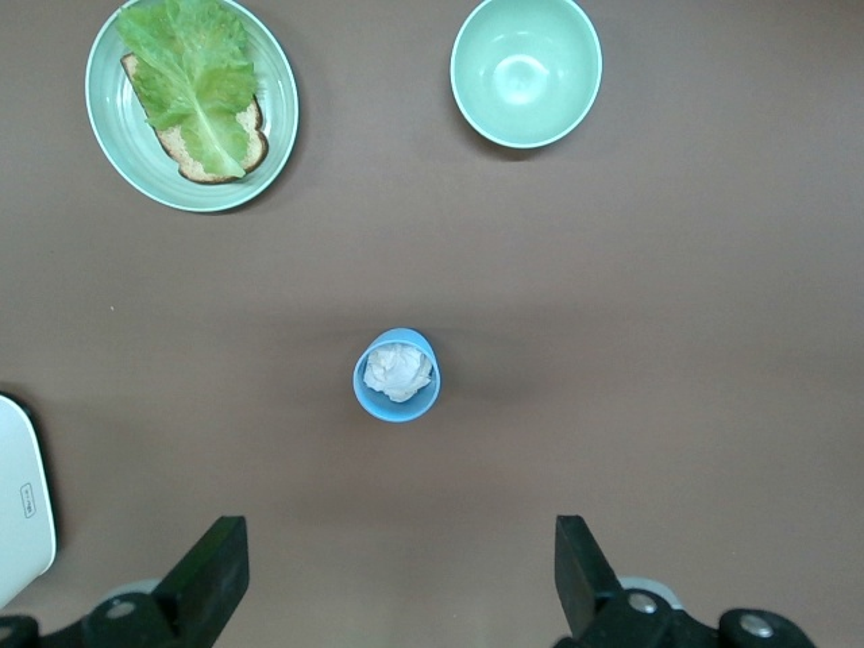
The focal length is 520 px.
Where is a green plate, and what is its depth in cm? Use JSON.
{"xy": [127, 141], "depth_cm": 50.8}
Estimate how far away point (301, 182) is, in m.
0.53
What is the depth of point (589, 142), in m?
0.53
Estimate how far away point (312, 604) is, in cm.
64.9
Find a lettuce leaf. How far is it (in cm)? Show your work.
Location: (193, 81)
Opposite edges: (141, 101), (254, 76)
Size in the image = √((254 − 141)² + (101 − 76)²) = 116 px
Real size ≈ 11.0 cm
Distance = focal length × real size / size in the image = 520 × 11.0 / 116 = 49.3 cm
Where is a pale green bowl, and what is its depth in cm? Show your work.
Location: (527, 61)
Opposite edges: (451, 74), (601, 74)
Size in the image = 601 − 451 = 150 px
Real size ≈ 13.7 cm
Distance = focal length × real size / size in the image = 520 × 13.7 / 150 = 47.5 cm
